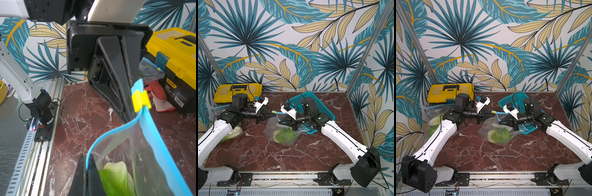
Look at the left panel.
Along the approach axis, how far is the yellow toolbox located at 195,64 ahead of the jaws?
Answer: 27cm
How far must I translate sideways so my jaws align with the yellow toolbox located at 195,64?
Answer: 32cm to the right
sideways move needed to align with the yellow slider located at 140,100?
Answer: 4cm to the right
